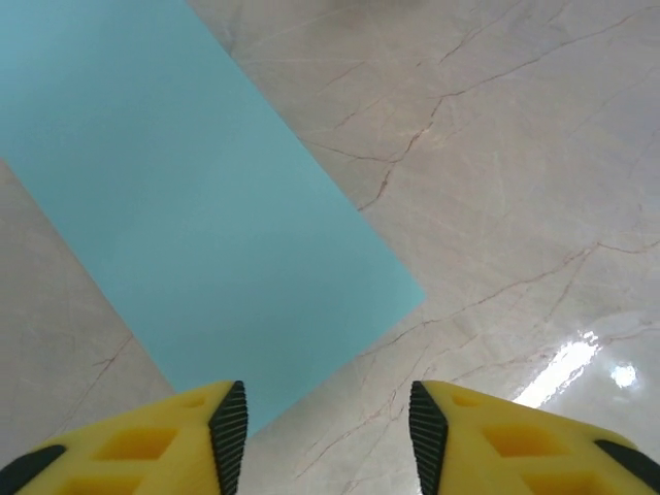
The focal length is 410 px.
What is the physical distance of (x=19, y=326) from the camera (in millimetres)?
155

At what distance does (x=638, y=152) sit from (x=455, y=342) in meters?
0.11

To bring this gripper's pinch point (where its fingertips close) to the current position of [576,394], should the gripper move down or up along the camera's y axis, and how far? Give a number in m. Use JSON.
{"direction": "down", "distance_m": 0.021}

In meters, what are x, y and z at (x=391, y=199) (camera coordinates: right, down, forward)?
(0.027, -0.020, 0.163)

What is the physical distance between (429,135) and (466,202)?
0.03 meters

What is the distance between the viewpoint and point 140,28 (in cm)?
17.2

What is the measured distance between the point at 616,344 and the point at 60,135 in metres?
0.24

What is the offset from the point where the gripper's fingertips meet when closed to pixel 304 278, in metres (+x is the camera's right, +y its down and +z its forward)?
(-0.008, -0.023, 0.066)

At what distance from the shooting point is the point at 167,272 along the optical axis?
0.16 meters

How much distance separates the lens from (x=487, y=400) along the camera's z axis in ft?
0.25

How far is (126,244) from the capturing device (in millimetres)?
160

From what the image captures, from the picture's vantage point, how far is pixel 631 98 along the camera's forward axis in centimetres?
16.9

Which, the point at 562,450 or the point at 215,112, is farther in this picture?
the point at 215,112

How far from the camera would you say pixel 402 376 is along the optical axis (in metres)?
0.15

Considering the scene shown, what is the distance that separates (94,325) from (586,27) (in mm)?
239

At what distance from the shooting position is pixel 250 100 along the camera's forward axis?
16.8 cm

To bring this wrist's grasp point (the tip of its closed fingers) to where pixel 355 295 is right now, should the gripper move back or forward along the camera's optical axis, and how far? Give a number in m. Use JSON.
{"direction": "forward", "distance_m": 0.065}

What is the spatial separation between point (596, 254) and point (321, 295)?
4.38 inches

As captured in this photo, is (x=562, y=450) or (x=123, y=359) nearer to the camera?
(x=562, y=450)

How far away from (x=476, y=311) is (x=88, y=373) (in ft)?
0.50

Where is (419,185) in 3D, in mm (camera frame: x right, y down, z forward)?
(38, -26, 164)

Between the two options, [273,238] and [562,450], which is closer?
[562,450]

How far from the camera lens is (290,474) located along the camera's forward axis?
0.15m

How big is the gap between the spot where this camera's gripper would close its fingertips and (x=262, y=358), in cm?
6.7

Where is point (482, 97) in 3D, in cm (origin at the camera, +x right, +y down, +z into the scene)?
(6.6, -6.4, 16.9)
